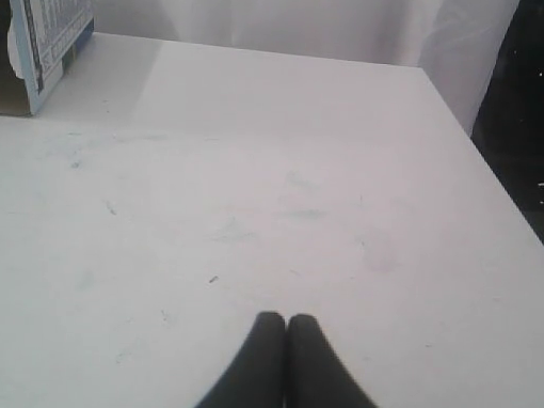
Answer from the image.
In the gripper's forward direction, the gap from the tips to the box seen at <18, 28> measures 33cm.
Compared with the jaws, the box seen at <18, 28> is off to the left.
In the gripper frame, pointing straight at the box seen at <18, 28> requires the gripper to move up.
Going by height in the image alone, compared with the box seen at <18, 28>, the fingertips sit lower.
